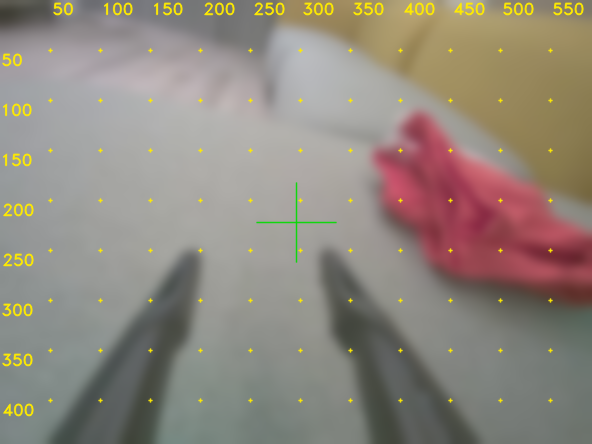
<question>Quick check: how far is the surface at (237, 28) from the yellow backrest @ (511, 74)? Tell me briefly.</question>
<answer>2.965 meters or so.</answer>
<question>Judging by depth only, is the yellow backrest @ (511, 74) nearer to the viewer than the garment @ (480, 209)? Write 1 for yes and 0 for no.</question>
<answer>0</answer>
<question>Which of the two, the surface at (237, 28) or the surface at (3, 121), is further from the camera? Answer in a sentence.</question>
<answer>My answer is the surface at (237, 28).</answer>
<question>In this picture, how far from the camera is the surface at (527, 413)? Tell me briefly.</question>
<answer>0.158 meters or so.</answer>
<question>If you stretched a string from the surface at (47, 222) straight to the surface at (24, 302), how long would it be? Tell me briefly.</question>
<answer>approx 0.054 meters</answer>
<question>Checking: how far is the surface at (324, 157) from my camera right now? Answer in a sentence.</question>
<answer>Its depth is about 0.323 meters.</answer>
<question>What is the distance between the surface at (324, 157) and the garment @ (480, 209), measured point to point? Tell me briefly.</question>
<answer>roughly 0.156 meters</answer>
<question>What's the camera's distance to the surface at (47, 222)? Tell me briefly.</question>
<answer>About 0.155 meters.</answer>
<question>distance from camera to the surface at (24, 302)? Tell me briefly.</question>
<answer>0.119 meters from the camera.</answer>
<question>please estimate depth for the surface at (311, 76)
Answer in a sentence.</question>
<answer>It's roughly 0.903 meters from the lens.</answer>
